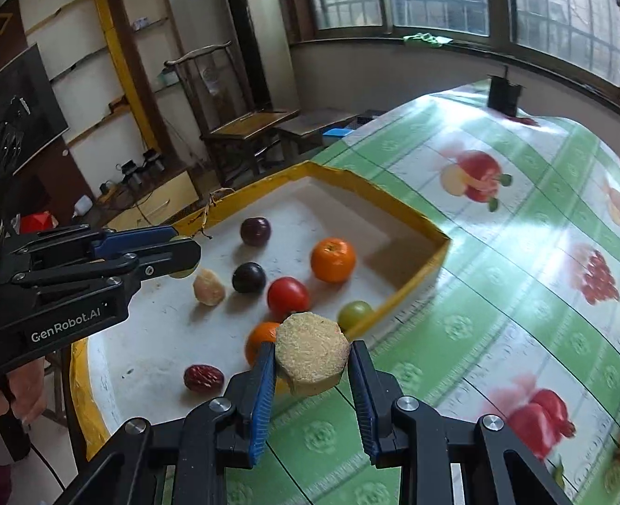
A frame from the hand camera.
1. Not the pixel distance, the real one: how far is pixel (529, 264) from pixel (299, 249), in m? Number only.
0.224
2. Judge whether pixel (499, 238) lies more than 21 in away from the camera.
Nope.
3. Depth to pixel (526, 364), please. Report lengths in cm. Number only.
15.2
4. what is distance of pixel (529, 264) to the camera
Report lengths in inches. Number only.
8.4
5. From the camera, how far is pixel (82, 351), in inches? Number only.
7.1
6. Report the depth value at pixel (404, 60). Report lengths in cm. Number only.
118.1
